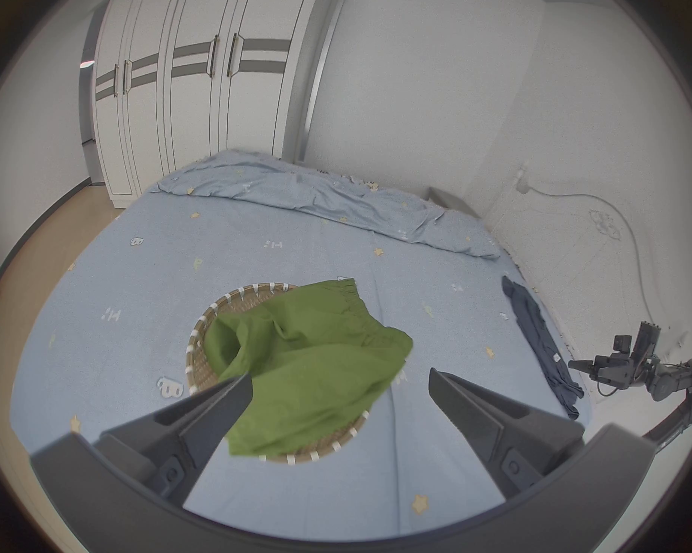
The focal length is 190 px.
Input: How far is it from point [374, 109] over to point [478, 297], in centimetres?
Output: 146.1 centimetres
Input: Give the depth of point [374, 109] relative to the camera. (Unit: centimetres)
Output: 117.9 centimetres
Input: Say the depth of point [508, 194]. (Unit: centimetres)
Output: 110.4 centimetres
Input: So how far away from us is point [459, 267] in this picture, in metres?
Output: 0.732 metres
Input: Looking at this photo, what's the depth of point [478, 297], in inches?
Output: 24.6 inches
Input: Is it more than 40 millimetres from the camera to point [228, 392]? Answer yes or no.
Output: Yes
